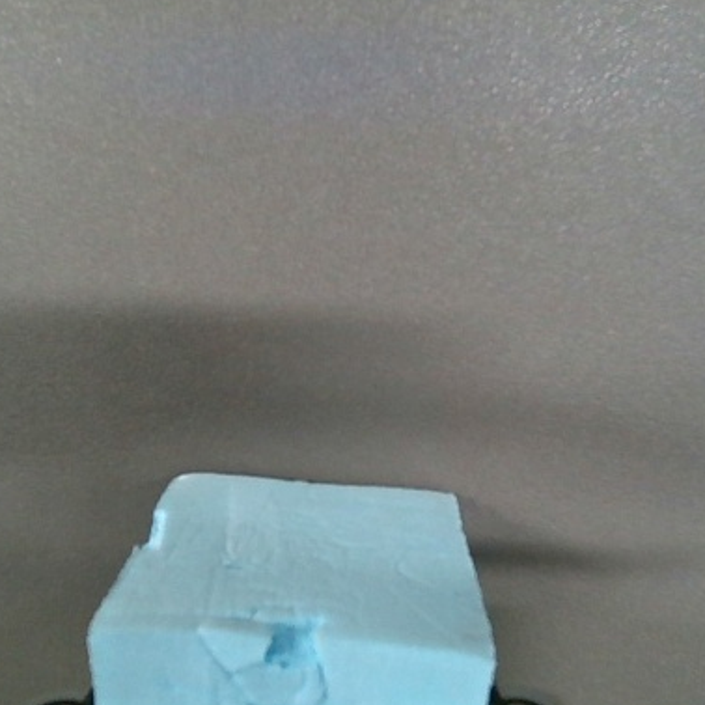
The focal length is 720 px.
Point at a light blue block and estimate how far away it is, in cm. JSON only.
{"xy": [291, 642], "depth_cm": 10.2}
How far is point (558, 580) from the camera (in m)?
0.160
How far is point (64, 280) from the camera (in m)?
0.149
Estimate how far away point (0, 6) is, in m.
0.137
